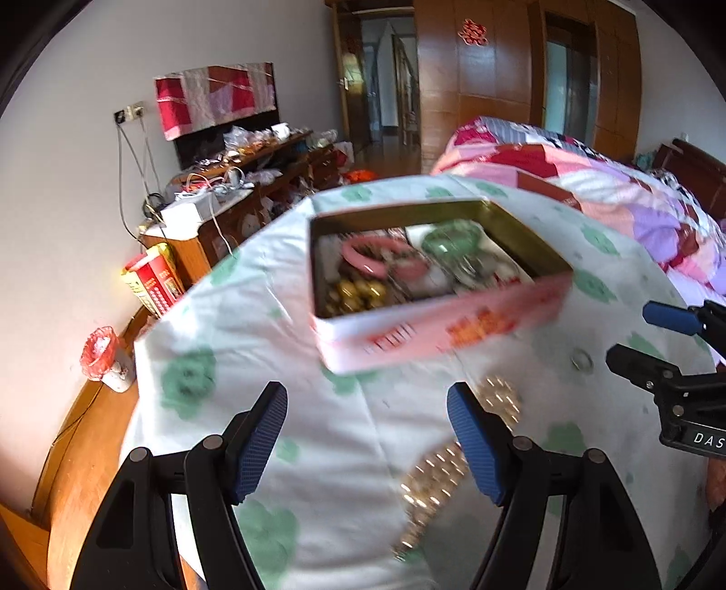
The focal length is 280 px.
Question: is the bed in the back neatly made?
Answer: no, it's rumpled

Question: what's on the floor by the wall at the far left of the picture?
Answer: a small trash bin with a reddish liner

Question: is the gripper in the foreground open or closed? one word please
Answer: open

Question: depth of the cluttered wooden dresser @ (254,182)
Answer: 116.2 cm

